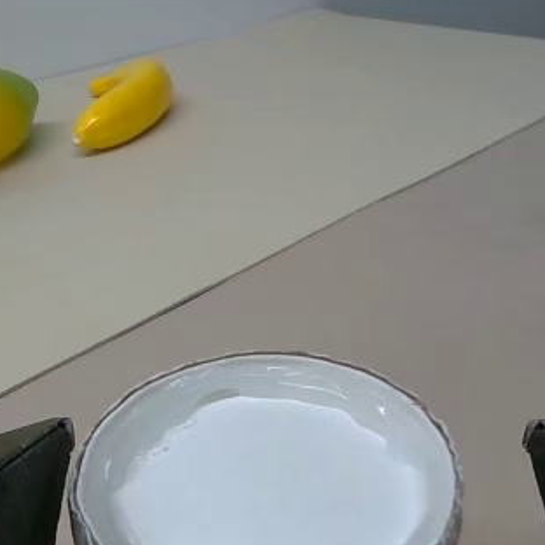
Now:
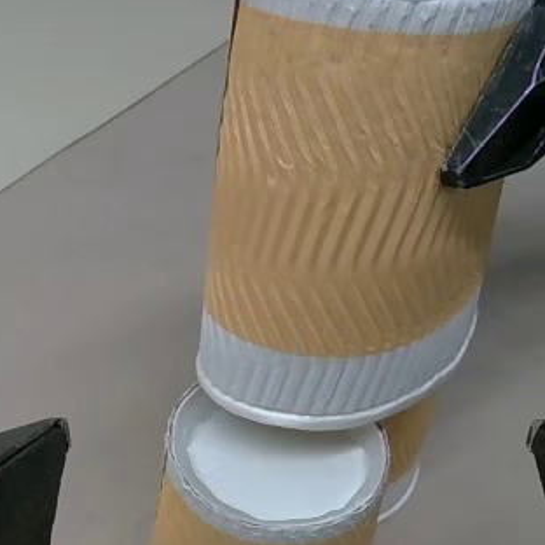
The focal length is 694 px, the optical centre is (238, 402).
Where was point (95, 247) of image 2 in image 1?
[419, 300]
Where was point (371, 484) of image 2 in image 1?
moved
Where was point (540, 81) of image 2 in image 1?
out of view
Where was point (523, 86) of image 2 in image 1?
out of view
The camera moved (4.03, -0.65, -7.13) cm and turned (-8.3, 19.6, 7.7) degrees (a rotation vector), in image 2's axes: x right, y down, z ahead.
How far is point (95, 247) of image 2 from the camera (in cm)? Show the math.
Match in image 1: (419, 300)
Lens distortion: small
Corrected for the turn = (419, 300) rotated by (8.3, -19.6, -7.7) degrees = (158, 190)
Shift in x = 158 - 95 = 63 px
Pixels from centre = 158 - 238 = -80 px
Depth = (focal length · move right - pixels from centre · move ahead) / shift = (694 · 4.03 - (-80) · (-7.13)) / 63 = (2796.82 - 570.4) / 63 = 2226.42 / 63 = 35.3 cm
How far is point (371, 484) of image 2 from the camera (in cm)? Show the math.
Match in image 1: it moved, so can't triangulate
Estimated depth ≈ 15.9 cm
